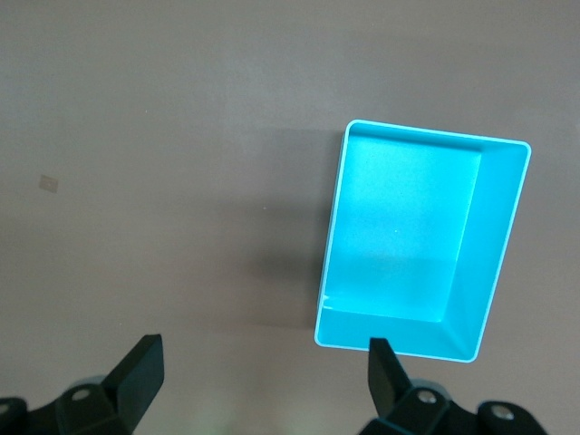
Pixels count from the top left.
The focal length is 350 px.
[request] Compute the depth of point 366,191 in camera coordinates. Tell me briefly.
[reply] Somewhere near 55.8 cm.
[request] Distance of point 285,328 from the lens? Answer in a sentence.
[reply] The depth is 61.0 cm.
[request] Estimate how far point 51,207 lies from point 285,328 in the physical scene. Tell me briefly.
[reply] Roughly 44.0 cm.
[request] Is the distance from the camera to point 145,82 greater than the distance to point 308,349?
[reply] No.
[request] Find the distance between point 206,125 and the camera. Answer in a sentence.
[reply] I'd estimate 54.2 cm.
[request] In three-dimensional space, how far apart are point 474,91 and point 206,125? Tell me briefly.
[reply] Straight line: 41.2 cm.
